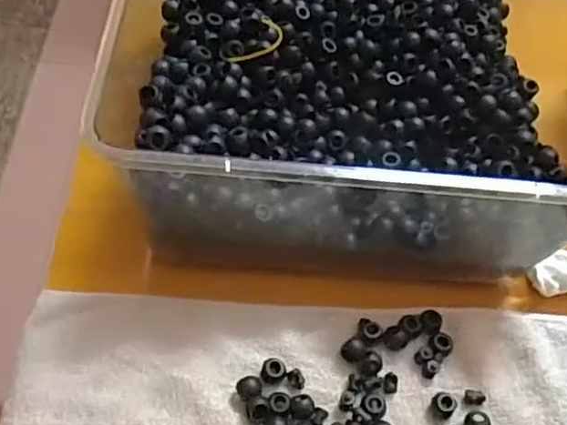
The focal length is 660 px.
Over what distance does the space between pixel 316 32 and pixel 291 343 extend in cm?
22.2

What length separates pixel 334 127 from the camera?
1.500 feet

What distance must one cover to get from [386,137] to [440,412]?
183 mm

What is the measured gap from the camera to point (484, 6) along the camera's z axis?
0.51m

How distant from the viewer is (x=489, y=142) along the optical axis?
43.9 cm

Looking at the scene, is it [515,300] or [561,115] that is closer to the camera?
[515,300]

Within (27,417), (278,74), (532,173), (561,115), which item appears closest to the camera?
(27,417)

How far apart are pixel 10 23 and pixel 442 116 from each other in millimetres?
1089

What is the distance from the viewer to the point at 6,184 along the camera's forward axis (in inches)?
41.28

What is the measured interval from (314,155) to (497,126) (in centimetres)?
12.7

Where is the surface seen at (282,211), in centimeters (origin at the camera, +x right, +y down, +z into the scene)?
(-0.1, -0.1, 39.5)

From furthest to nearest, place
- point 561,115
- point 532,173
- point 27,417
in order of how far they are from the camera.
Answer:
point 561,115 > point 532,173 > point 27,417

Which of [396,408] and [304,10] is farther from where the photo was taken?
[304,10]

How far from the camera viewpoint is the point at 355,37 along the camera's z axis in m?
0.48

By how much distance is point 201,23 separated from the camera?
0.46 metres

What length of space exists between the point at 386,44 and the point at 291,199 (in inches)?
6.10

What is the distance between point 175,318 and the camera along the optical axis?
0.42m

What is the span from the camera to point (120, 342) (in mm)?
404

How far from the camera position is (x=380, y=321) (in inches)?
16.94

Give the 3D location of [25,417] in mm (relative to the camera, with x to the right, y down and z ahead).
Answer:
(-148, 117, 379)

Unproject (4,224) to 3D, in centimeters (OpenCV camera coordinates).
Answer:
(-43.2, 1.8, 102.2)

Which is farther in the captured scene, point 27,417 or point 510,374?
point 510,374

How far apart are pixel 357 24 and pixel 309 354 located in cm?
24.1
